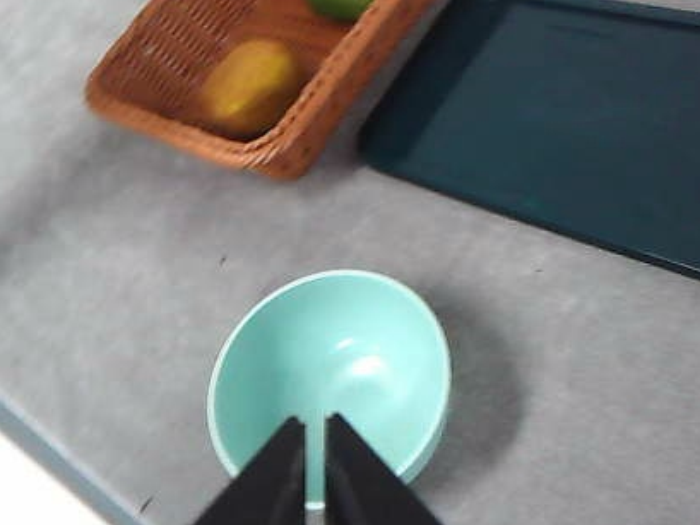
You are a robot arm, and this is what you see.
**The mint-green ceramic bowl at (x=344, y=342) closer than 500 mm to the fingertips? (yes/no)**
yes

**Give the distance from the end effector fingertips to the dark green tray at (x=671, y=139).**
364 mm

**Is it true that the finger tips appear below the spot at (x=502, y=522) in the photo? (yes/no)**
no

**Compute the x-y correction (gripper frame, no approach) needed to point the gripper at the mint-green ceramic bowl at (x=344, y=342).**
right: 17 mm, down: 119 mm

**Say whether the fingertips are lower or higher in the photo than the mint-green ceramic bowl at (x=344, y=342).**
lower

